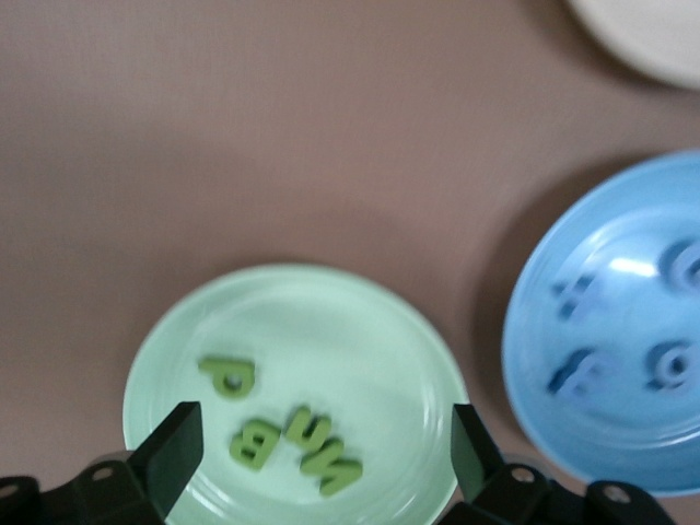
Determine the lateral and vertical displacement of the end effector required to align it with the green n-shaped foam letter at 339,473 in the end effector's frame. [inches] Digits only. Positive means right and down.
0.1, 3.0
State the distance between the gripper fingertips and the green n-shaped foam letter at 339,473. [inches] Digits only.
4.8
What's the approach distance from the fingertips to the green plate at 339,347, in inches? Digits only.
3.6
